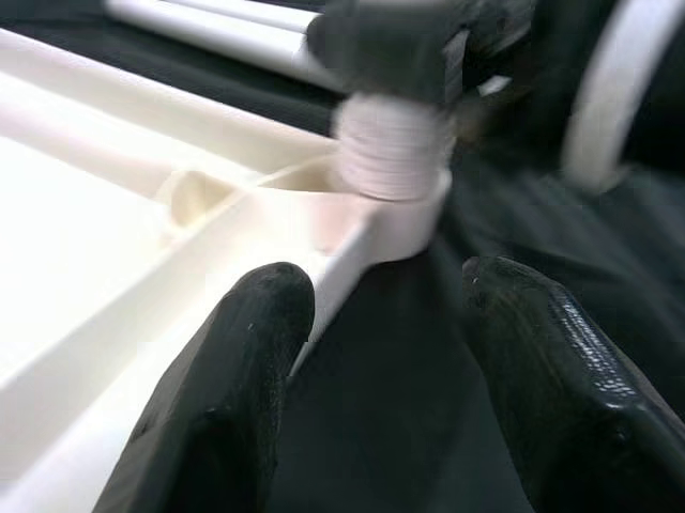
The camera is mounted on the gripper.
The depth of the spot at <541, 483> is 66 mm.
The depth of the spot at <647, 218> is 251 mm.
The depth of the spot at <448, 452> is 139 mm.
The depth of the spot at <268, 82> is 288 mm.
The depth of the spot at <328, 149> is 193 mm.
The depth of the spot at <174, 29> is 312 mm.
The depth of the spot at <589, 346> is 63 mm.
A string stretched from the spot at <589, 346> to the spot at <647, 218> would measure 237 mm.
